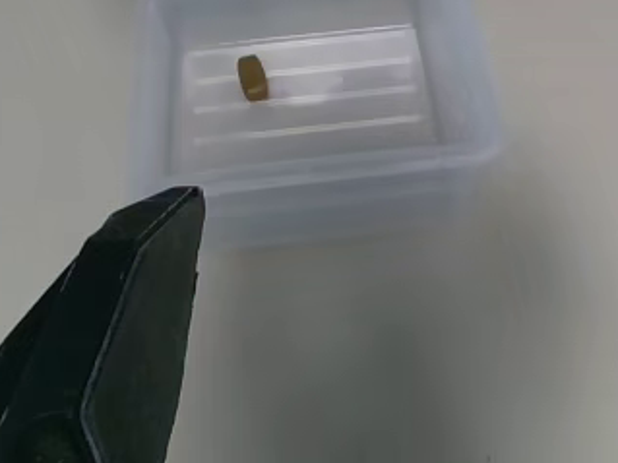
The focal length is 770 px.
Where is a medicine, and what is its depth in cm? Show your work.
Pixel: (250, 72)
Edges: (246, 57), (260, 101)
Apparent span = sqrt((260 - 246)**2 + (101 - 57)**2) = 46 px
Physical span ~ 1.6 cm
Depth = focal length * physical span / apparent span = 770 * 1.6 / 46 = 26.8 cm
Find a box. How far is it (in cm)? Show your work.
Pixel: (370, 136)
Edges: (137, 97), (484, 62)
Apparent span = sqrt((484 - 137)**2 + (97 - 62)**2) = 349 px
Physical span ~ 12.0 cm
Depth = focal length * physical span / apparent span = 770 * 12.0 / 349 = 26.5 cm
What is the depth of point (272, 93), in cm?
26.6
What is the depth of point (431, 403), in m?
0.207
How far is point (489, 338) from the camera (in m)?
0.217
